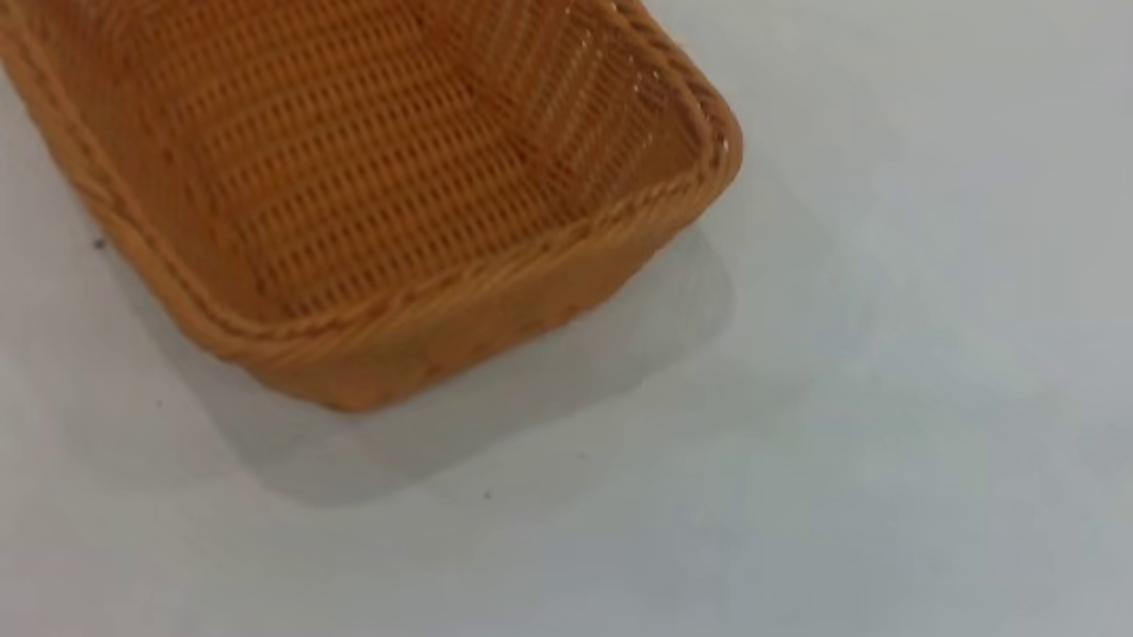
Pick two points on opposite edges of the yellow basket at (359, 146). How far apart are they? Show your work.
Real span ≈ 22.2 cm
Edges: (55, 161), (741, 161)
Span in the image = 741 − 55 = 686 px
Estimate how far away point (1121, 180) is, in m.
0.582
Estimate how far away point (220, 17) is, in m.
0.567
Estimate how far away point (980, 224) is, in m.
0.562
